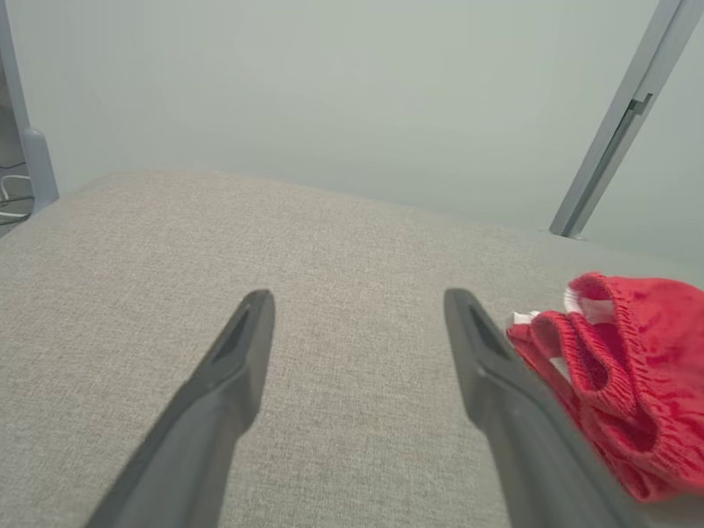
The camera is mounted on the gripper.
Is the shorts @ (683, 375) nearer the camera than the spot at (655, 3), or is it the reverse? The shorts @ (683, 375) is closer.
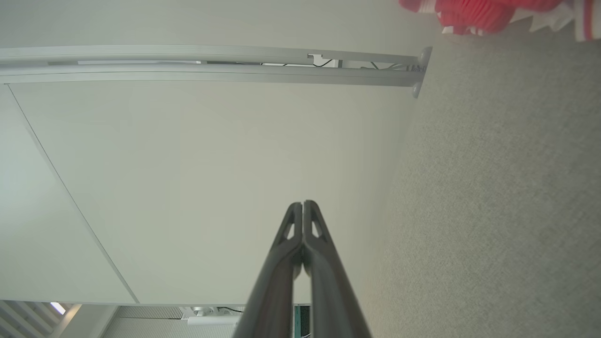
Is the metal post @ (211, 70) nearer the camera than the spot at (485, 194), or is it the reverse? The spot at (485, 194) is closer.
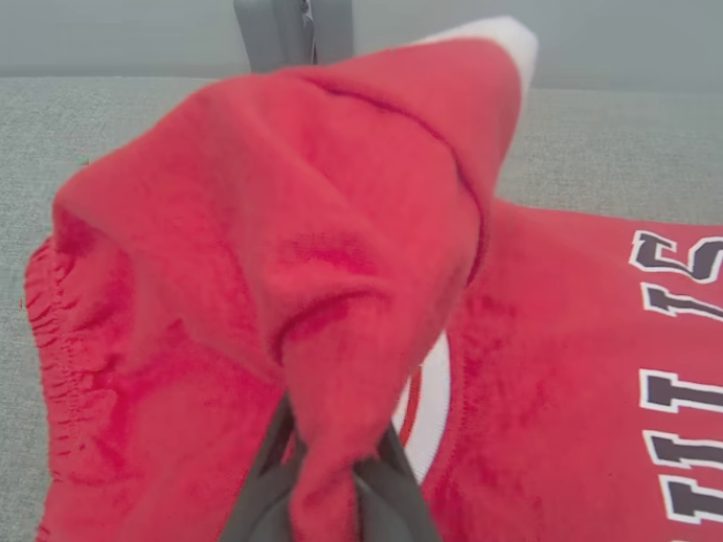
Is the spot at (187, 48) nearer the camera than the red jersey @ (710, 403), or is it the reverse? The red jersey @ (710, 403) is closer.
